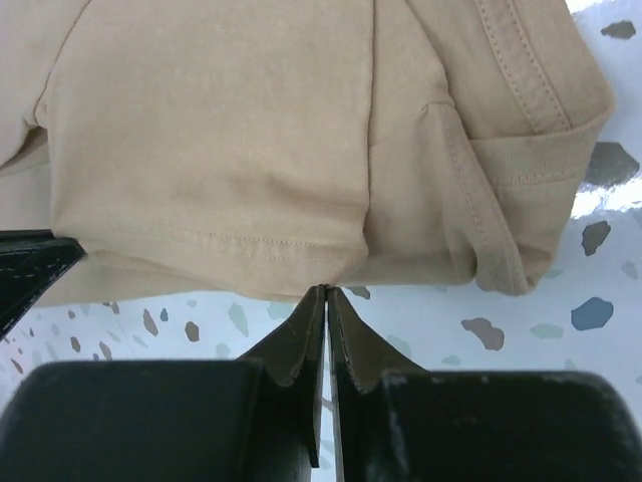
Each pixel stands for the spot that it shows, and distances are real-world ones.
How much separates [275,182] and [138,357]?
0.669 ft

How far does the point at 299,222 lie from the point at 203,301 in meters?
0.109

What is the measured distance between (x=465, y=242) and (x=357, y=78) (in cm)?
7.4

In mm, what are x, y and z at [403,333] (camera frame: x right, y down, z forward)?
(36, 42, 190)

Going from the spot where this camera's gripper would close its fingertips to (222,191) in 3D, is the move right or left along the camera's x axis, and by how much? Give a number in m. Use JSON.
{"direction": "left", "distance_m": 0.048}

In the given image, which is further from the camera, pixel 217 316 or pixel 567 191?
pixel 217 316

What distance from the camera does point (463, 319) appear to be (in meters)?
0.175

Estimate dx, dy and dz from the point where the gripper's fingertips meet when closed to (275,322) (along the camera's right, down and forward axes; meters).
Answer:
(-0.029, 0.025, 0.074)

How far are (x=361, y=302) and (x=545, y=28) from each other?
0.430ft

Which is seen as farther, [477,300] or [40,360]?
[40,360]

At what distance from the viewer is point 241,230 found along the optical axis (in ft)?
0.590

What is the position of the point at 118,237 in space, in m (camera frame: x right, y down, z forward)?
(-0.110, -0.005, 0.205)

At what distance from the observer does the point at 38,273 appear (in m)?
0.206

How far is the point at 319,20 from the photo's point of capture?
15.1 centimetres

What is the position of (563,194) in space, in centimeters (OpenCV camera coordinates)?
(7.8, -1.8, 13.1)

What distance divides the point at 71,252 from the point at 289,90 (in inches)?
5.99

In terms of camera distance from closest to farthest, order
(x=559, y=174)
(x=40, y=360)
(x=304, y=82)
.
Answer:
1. (x=559, y=174)
2. (x=304, y=82)
3. (x=40, y=360)

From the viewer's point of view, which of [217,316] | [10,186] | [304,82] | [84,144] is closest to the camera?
[304,82]

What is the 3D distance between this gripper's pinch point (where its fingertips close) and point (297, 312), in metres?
0.038

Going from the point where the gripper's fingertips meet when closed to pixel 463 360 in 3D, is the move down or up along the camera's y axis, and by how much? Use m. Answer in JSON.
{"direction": "down", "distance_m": 0.035}

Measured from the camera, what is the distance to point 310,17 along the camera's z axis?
0.498 feet

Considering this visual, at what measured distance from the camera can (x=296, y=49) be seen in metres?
0.156

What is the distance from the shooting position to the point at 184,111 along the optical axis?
0.181 metres

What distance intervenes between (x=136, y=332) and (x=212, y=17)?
0.718 ft

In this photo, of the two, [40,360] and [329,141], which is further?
[40,360]

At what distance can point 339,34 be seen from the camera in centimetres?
15.0

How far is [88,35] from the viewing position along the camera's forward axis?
0.188 m
